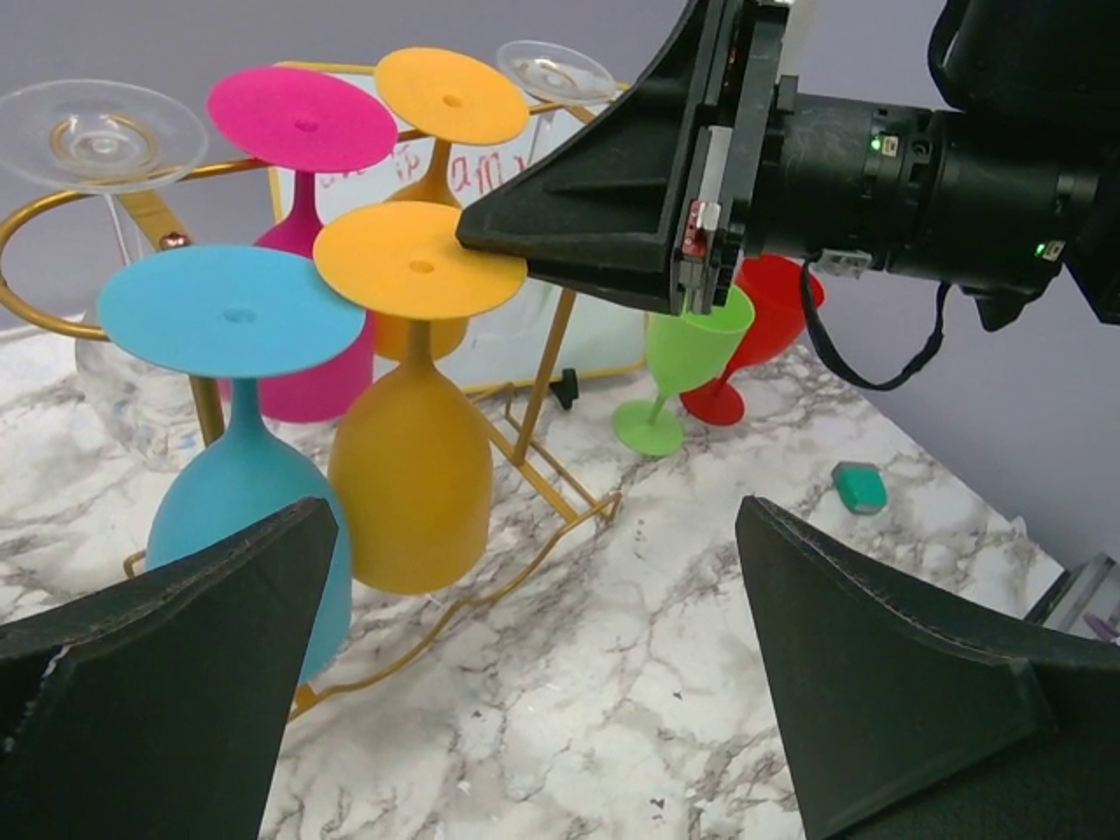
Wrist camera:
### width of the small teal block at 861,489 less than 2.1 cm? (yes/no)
no

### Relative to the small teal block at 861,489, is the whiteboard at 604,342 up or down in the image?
up

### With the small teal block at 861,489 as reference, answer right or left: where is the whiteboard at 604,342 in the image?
left

